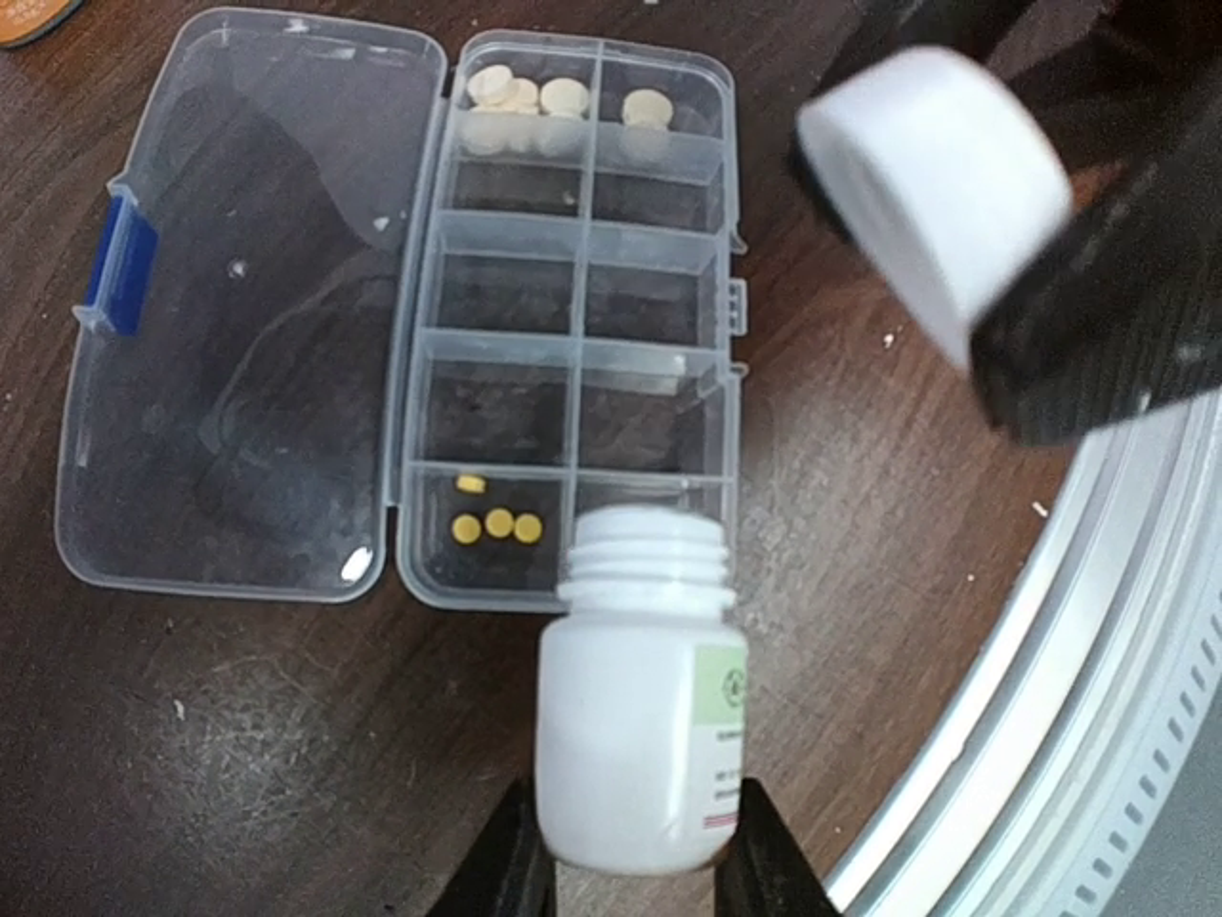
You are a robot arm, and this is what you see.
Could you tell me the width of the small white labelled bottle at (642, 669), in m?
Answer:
0.03m
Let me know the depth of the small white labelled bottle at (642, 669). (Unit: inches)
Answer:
3in
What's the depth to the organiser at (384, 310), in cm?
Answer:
13cm
